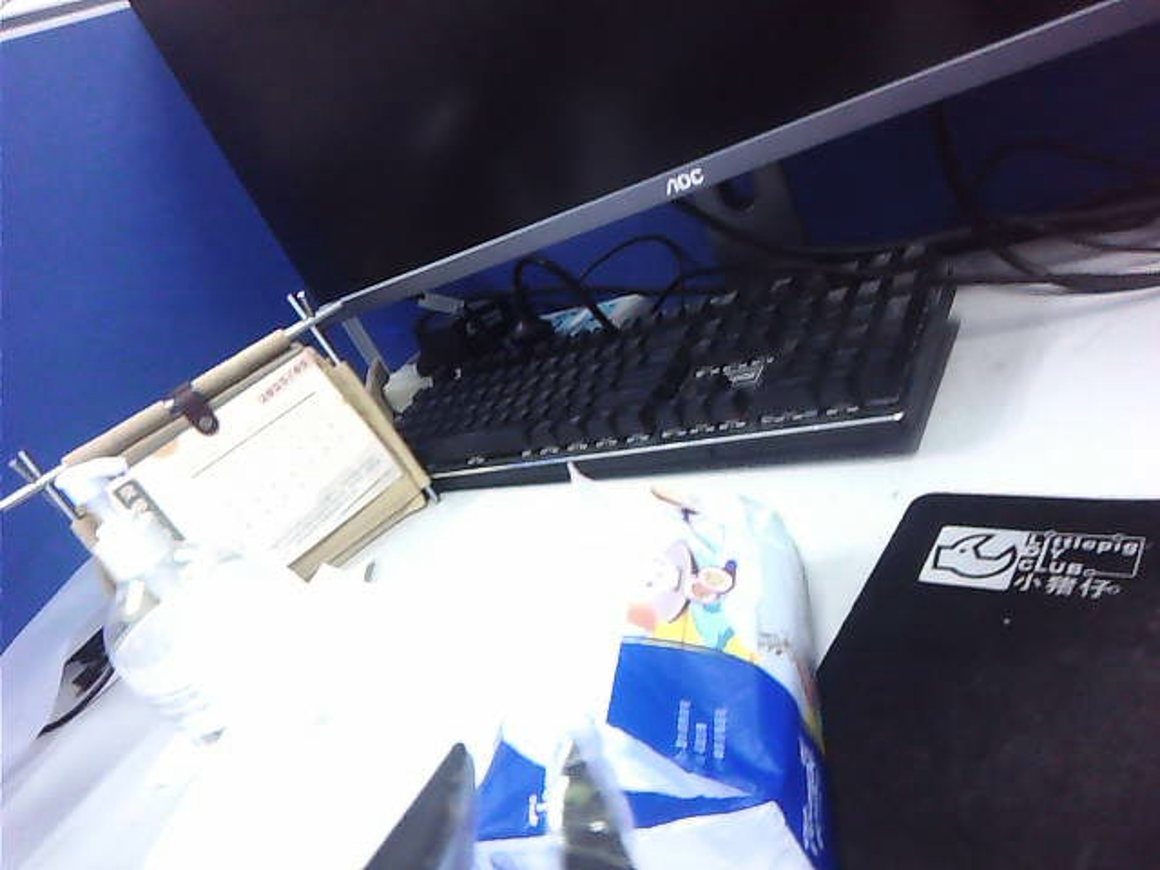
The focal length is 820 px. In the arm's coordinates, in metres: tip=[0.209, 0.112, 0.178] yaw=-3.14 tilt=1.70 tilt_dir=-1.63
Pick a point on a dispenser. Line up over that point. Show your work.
Dispenser: at (142, 548)
Where the gripper would land: below the picture
Offset right in the picture ≈ -0.261 m
Offset up in the picture ≈ 0.279 m
Picture right, in the arm's axes = (cos(yaw), sin(yaw)) = (cos(-3.14), sin(-3.14)) = (-1.000, -0.002)
Picture up, in the arm's axes = (-sin(yaw), cos(yaw)) = (0.002, -1.000)
Move = offset right × picture right + offset up × picture up = -0.261 × (-1.000, -0.002) + 0.279 × (0.002, -1.000) = (0.262, -0.278) m
Target = tip + move = (0.209, 0.112) + (0.262, -0.278) = (0.471, -0.166) m
Distance to move = √(0.262² + (-0.278)²) = 0.382 m
Lined up before the move (within 0.02 m)? 0.382 ≥ 0.02, so no
